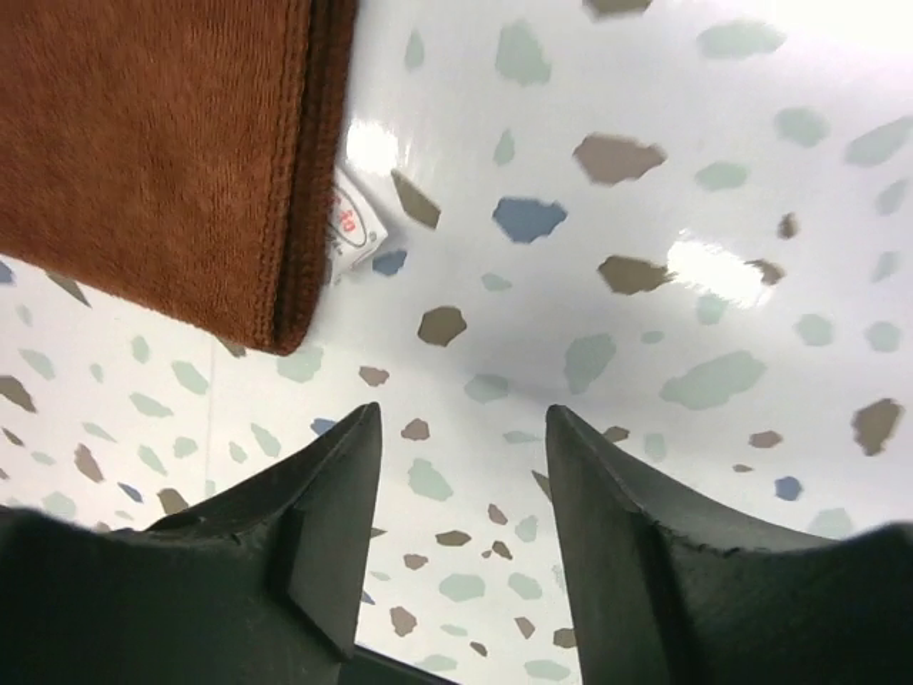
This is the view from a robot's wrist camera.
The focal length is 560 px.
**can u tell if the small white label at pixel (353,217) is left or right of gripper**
Left

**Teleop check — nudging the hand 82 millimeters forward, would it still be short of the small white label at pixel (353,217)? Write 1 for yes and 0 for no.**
0

